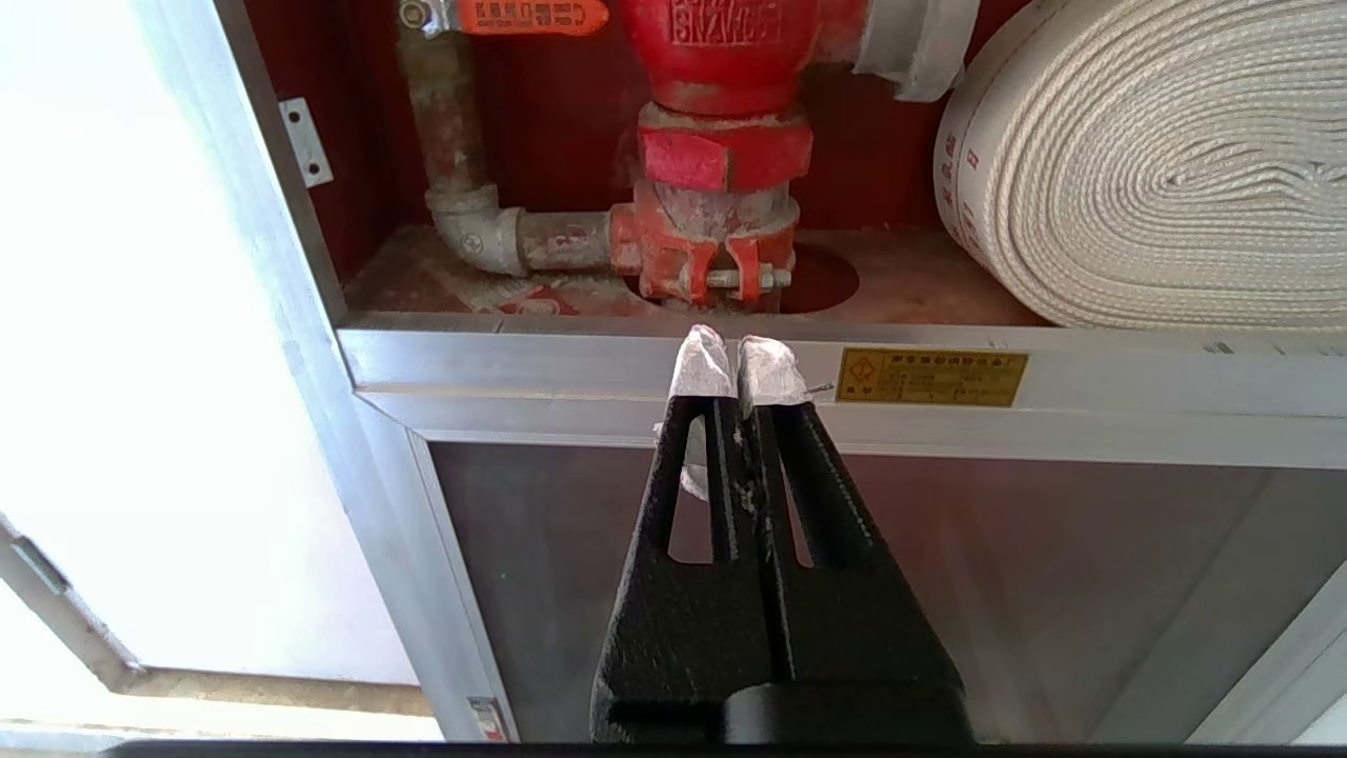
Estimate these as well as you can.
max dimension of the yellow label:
0.093 metres
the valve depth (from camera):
0.331 metres
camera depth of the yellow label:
0.346 metres
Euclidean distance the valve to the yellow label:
0.153 metres
